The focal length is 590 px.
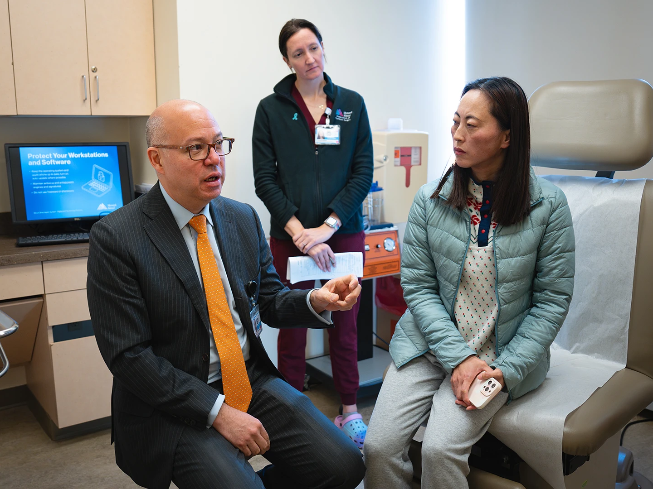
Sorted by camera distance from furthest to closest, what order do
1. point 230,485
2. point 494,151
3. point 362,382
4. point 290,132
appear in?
1. point 362,382
2. point 290,132
3. point 494,151
4. point 230,485

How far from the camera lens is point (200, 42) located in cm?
273

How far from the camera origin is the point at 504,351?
1.65m

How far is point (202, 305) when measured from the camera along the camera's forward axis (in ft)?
4.91

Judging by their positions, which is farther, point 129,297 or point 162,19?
point 162,19

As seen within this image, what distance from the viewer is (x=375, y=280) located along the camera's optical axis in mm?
3417

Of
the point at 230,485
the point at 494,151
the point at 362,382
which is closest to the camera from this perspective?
the point at 230,485

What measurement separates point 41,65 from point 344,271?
163 centimetres

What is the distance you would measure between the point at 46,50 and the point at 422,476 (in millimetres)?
2368

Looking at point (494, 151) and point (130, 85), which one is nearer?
point (494, 151)

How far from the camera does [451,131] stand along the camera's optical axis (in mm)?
1748

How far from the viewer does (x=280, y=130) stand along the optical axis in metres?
2.46

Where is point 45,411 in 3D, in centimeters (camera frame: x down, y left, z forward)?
(79, 132, 277)

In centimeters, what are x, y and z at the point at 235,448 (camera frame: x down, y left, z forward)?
(50, 22, 144)

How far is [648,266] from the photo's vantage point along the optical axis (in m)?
1.77

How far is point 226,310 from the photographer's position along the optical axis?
1.55 meters

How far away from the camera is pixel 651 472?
94.6 inches

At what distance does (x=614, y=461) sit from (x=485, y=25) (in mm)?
2685

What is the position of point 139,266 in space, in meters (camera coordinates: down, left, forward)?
(0.05, 0.46, 1.45)

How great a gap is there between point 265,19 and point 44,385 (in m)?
2.05

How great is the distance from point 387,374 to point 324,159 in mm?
1074

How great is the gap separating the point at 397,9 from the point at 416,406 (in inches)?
99.6

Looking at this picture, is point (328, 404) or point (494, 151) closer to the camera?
point (494, 151)
